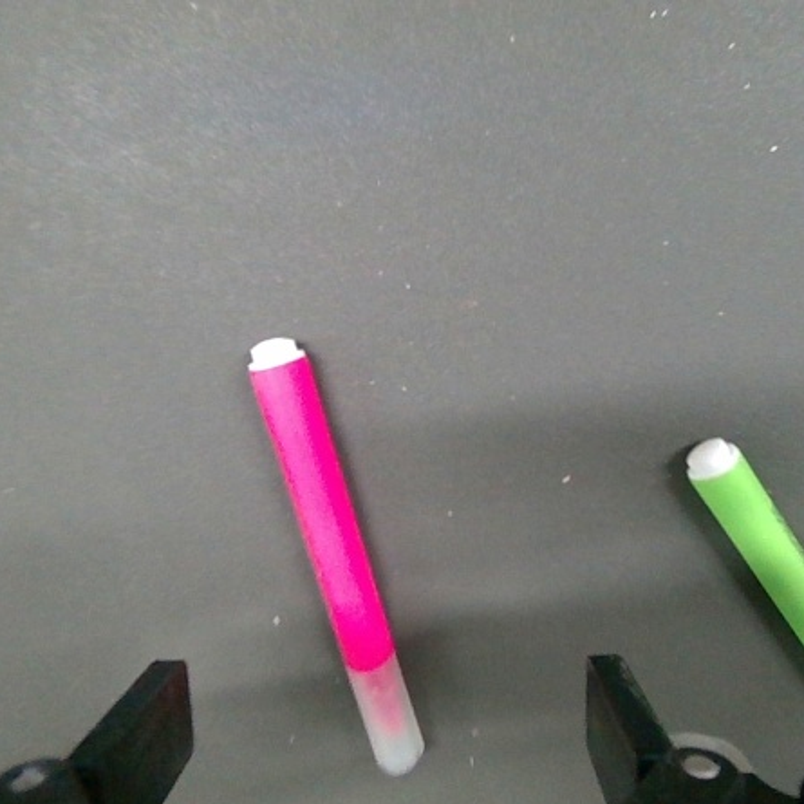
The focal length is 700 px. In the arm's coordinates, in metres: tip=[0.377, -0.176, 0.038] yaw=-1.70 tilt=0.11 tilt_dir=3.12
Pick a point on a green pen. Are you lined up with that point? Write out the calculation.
Green pen: pixel (721, 474)
Where the gripper would land: (399, 617)
Gap right in the picture ≈ 0.090 m
Gap up in the picture ≈ 0.045 m
Picture right, in the arm's axes = (cos(yaw), sin(yaw)) = (cos(-1.70), sin(-1.70)) = (-0.129, -0.992)
Picture up, in the arm's axes = (-sin(yaw), cos(yaw)) = (0.992, -0.129)
Move = gap right × picture right + gap up × picture up = 0.090 × (-0.129, -0.992) + 0.045 × (0.992, -0.129) = (0.033, -0.095) m
New position = tip + move = (0.377, -0.176) + (0.033, -0.095) = (0.410, -0.271) m
Length of the move = √(0.033² + (-0.095)²) = 0.101 m
Lined up (within 0.02 m)? 0.101 ≥ 0.02, so no
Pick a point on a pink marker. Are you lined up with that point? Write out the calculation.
Pink marker: pixel (282, 380)
Where the gripper would land: (399, 617)
Gap right in the picture ≈ -0.027 m
Gap up in the picture ≈ 0.073 m
Picture right, in the arm's axes = (cos(yaw), sin(yaw)) = (cos(-1.70), sin(-1.70)) = (-0.129, -0.992)
Picture up, in the arm's axes = (-sin(yaw), cos(yaw)) = (0.992, -0.129)
Move = gap right × picture right + gap up × picture up = -0.027 × (-0.129, -0.992) + 0.073 × (0.992, -0.129) = (0.076, 0.017) m
New position = tip + move = (0.377, -0.176) + (0.076, 0.017) = (0.453, -0.159) m
Length of the move = √(0.076² + 0.017²) = 0.078 m
Lined up (within 0.02 m)? 0.078 ≥ 0.02, so no
